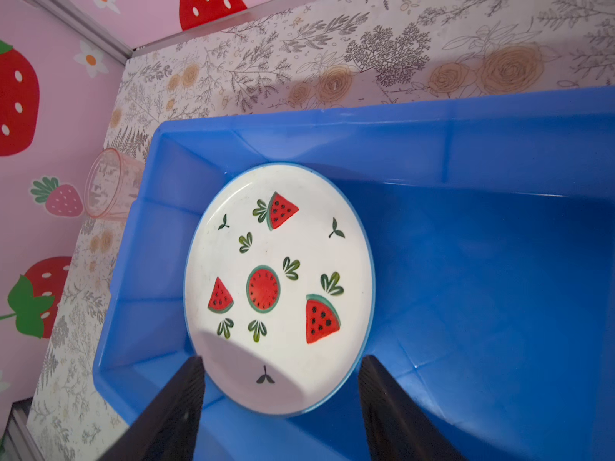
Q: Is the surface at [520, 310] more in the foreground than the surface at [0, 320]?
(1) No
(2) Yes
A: (2)
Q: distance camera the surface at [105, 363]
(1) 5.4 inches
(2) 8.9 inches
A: (2)
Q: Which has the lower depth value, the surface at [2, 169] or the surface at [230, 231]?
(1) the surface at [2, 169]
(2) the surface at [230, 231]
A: (2)
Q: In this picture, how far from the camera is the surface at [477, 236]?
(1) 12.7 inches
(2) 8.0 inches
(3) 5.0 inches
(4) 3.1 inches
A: (2)
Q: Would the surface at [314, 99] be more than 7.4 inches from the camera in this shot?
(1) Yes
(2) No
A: (1)
